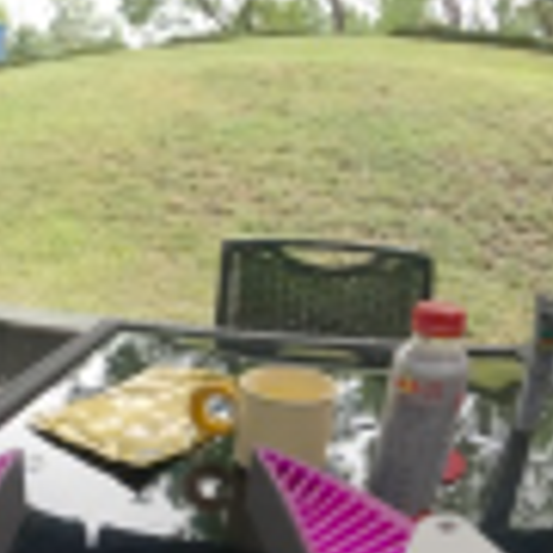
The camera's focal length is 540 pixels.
- How much extra depth does the point at (402, 304) have over the point at (470, 402), in cm?
- 49.3 centimeters
- How much extra depth does the point at (218, 82) have over the point at (482, 427), in cm?
- 385.4 centimeters
- How much extra depth does the point at (82, 144) have over the point at (132, 414), in cm?
- 350.5 centimeters
- distance from the point at (82, 144) to the point at (470, 402), in cm?
- 403.6 centimeters
- Estimate how far from the lens the point at (439, 506) is. I need it in cm.
- 43.7 centimeters
